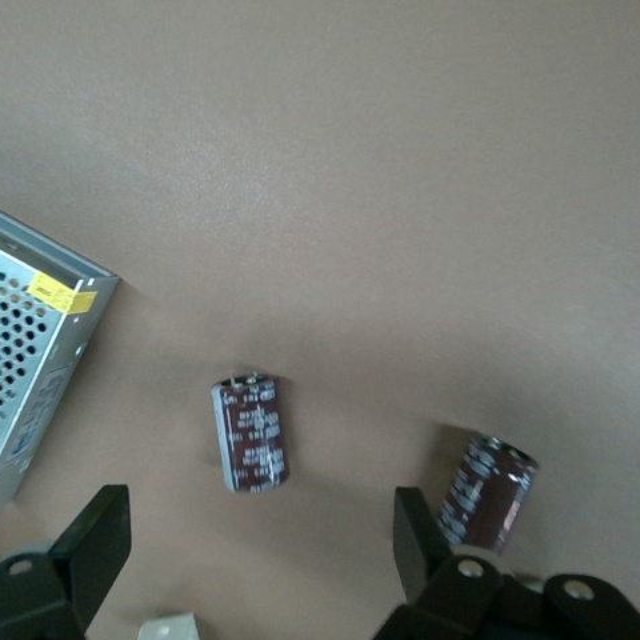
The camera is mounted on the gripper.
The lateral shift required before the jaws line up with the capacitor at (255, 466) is 7 millimeters left.
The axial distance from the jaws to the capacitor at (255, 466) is 62 millimeters.
